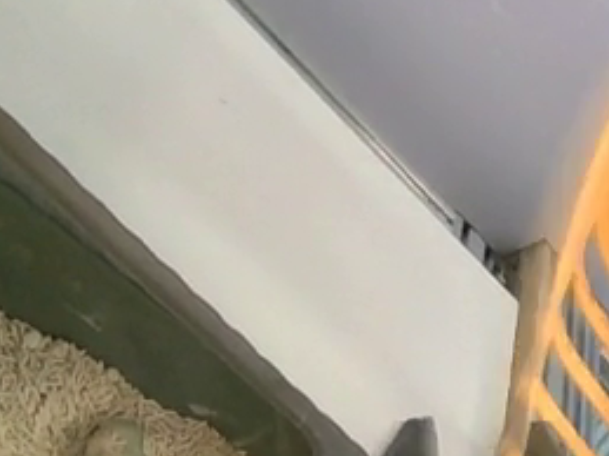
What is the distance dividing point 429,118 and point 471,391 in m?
0.228

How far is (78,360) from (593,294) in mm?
271

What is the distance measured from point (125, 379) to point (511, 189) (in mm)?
445

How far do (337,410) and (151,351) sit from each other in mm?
159

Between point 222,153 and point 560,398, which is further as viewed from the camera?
point 222,153

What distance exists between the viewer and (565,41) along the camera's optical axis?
2.171 feet

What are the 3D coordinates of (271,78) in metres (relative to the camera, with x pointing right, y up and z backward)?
(-0.018, 0.093, -0.609)

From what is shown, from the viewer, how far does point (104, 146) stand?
19.02 inches

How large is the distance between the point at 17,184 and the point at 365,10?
402 millimetres

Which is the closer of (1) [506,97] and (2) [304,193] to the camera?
(2) [304,193]

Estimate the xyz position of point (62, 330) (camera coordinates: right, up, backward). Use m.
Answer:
(-0.095, -0.042, -0.389)

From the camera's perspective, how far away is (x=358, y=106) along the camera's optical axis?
28.97 inches

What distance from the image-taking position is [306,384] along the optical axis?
508mm

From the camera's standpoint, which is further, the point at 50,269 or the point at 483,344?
the point at 483,344

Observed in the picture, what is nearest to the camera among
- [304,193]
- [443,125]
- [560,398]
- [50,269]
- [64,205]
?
[560,398]

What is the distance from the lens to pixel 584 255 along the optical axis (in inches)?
6.38

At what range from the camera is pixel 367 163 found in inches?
25.51

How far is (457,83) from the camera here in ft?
2.317

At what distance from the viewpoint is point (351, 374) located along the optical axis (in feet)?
1.765

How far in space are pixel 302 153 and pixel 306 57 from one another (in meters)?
0.148

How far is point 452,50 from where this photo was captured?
69.0 centimetres

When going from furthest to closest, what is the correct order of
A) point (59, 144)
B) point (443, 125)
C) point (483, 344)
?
point (443, 125) > point (483, 344) > point (59, 144)

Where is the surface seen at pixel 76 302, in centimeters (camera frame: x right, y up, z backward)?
(-8.7, -3.0, -38.0)
